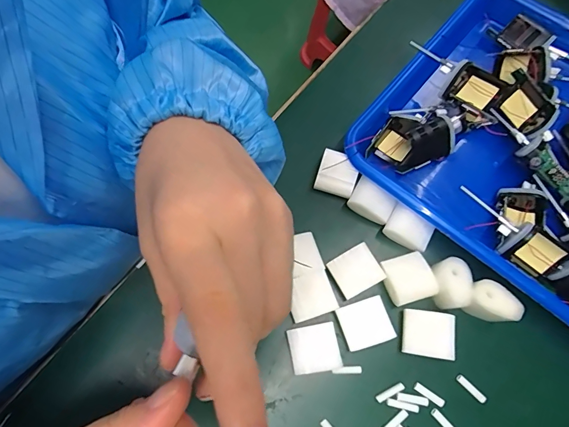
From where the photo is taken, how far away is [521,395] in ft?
0.96

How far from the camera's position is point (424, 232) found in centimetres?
31.2

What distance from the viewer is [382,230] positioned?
32.2cm

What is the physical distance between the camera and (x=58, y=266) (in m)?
0.20

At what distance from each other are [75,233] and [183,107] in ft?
0.31

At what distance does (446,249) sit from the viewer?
0.31m

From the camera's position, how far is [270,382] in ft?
0.96

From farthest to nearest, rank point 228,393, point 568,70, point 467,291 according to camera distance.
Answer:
point 568,70 > point 467,291 > point 228,393

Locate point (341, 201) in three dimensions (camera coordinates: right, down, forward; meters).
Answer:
(0.050, -0.011, 0.337)

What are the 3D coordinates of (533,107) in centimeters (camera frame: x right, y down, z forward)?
(21.5, -9.2, 34.2)

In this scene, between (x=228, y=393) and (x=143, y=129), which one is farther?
(x=143, y=129)

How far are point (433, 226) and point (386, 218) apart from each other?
0.04 metres

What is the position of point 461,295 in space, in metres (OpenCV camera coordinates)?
(0.131, 0.061, 0.290)

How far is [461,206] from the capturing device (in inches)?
12.73

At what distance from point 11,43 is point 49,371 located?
0.865 feet

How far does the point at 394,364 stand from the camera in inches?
11.65

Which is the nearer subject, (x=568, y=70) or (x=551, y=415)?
(x=551, y=415)

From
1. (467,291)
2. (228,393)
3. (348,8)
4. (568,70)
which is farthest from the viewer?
(348,8)

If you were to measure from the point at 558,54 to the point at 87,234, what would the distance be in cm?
43.7

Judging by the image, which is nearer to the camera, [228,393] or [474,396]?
[228,393]

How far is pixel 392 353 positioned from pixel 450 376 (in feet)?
0.15

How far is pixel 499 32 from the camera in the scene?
0.38 m

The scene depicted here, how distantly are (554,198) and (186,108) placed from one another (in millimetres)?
303
